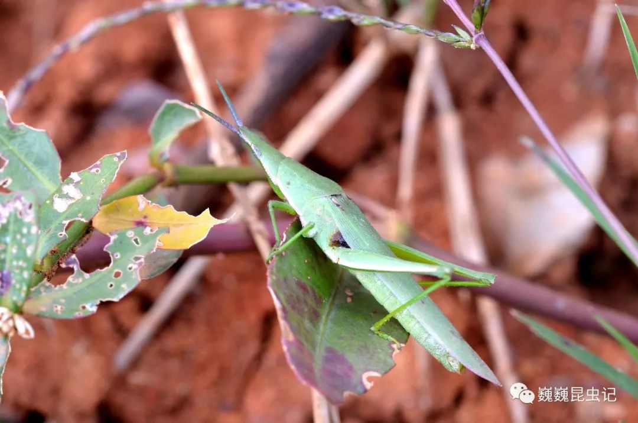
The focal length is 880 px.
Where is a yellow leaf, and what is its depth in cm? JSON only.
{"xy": [154, 220], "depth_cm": 9.9}
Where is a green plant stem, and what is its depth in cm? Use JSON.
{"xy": [142, 189], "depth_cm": 11.9}
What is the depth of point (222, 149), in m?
0.14
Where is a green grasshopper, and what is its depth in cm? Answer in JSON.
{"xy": [364, 251], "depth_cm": 11.0}
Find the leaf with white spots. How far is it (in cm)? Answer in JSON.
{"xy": [95, 281], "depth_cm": 9.6}
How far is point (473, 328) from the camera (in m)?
0.17
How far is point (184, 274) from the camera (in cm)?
16.9
